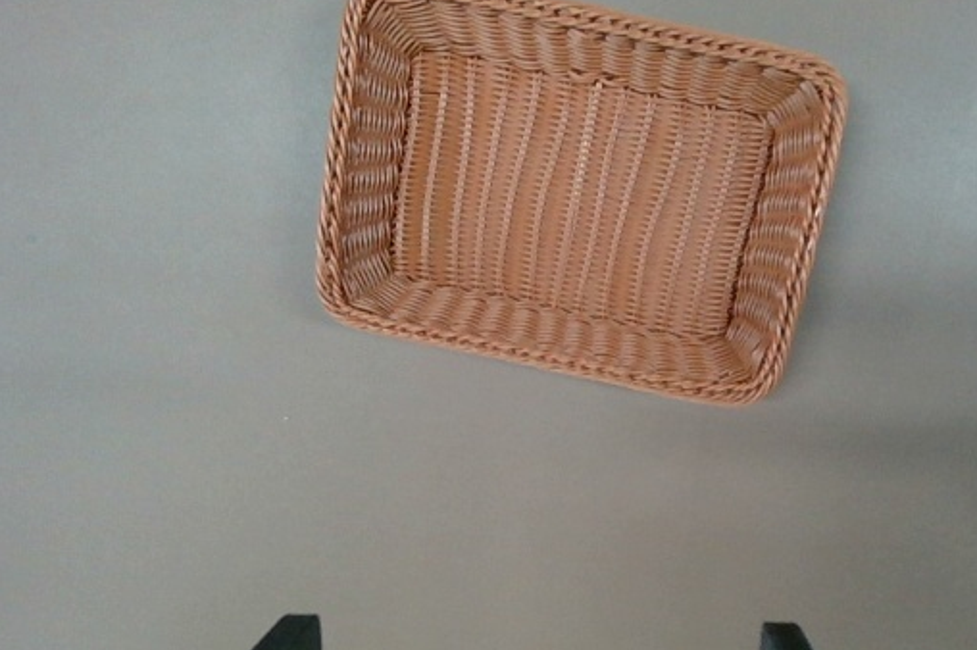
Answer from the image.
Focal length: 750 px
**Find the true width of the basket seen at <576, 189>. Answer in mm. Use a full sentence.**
Side to side, the width of the basket seen at <576, 189> is about 346mm.

